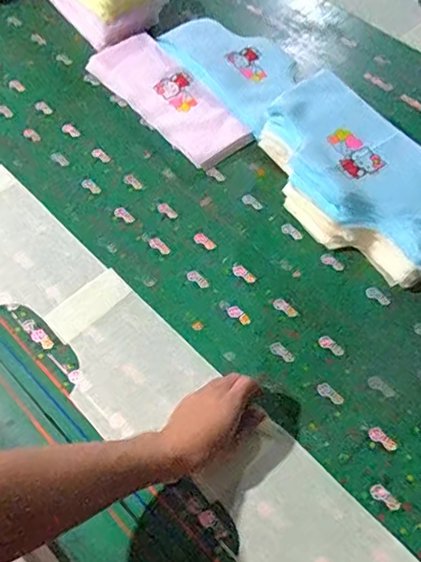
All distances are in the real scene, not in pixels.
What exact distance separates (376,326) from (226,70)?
52.1 cm

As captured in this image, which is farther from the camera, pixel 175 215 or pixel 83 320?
pixel 175 215

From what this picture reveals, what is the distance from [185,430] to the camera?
524 mm

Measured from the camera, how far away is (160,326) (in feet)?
2.15

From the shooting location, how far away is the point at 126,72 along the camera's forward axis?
3.039 ft

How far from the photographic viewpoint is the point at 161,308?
67.3 cm

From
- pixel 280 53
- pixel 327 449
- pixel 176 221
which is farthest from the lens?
pixel 280 53

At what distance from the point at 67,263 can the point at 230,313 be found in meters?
0.24

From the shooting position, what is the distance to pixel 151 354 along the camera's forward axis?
0.64 m

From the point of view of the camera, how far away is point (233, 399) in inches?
21.60

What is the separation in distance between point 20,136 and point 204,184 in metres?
0.32

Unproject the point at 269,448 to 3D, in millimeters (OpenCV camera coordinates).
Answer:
(67, 191, 582)

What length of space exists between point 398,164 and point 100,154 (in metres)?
0.45

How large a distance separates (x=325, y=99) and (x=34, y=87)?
0.52 meters

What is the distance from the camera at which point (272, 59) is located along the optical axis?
92.2 cm

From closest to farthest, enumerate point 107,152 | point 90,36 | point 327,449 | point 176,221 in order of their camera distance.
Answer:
point 327,449
point 176,221
point 107,152
point 90,36

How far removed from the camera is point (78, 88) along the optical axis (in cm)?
91.4

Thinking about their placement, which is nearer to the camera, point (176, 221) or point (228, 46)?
point (176, 221)

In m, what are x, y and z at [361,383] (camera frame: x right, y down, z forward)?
(0.186, 0.126, 0.629)

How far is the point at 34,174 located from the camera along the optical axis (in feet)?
2.65

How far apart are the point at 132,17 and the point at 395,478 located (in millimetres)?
878

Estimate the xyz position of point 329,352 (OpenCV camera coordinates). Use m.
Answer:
(0.150, 0.091, 0.650)

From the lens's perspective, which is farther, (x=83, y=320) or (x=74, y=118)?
(x=74, y=118)
